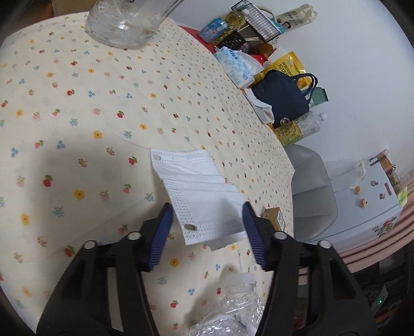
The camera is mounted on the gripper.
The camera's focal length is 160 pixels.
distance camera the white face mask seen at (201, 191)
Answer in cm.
Around 12.8 centimetres.
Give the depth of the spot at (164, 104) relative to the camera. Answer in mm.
Looks like 173 millimetres.
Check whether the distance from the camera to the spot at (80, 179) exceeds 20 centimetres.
no
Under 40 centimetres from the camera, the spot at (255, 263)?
yes
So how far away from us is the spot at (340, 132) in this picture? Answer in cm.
It's roughly 79.8 centimetres from the lens.
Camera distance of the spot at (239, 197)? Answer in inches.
The depth is 6.0 inches.
